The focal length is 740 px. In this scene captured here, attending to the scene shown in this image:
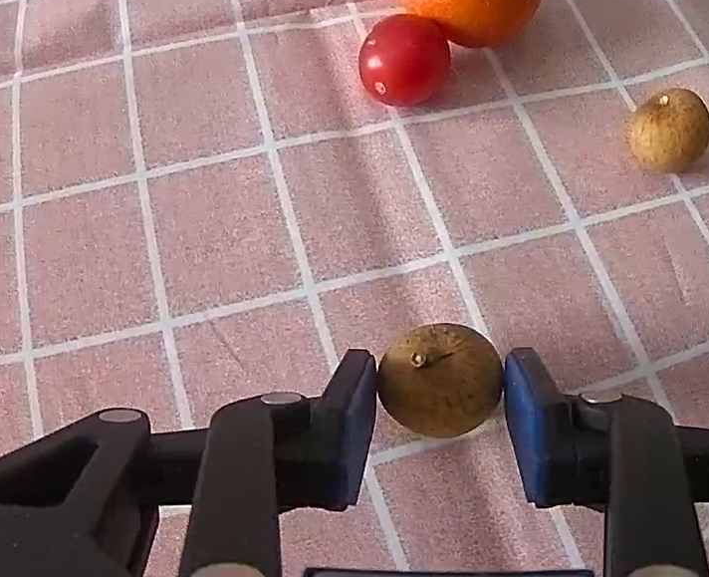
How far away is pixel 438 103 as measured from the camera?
0.725ft

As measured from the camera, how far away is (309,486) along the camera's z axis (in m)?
0.106

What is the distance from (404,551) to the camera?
0.164 m

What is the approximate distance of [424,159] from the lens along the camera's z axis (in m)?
0.211

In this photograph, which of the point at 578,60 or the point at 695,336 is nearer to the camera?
the point at 695,336

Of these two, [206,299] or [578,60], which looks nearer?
[206,299]

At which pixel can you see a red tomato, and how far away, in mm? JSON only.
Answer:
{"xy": [405, 59], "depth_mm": 204}

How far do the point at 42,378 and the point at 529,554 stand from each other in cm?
12.6

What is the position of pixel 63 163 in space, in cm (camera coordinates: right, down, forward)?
(-8.7, -3.4, 20.7)

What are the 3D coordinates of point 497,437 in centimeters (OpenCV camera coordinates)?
(3.4, 3.7, 17.6)

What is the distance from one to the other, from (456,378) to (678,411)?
0.072 metres

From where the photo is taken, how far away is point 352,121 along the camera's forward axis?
0.217 meters

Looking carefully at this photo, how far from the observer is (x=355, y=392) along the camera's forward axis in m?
0.128

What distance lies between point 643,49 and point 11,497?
0.774 feet

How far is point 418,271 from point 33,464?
12.6 centimetres

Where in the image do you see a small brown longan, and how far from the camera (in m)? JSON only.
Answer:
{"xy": [440, 398], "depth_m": 0.149}

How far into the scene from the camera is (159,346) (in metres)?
0.184

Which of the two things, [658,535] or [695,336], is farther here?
[695,336]

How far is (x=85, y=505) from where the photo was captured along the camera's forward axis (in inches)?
3.01
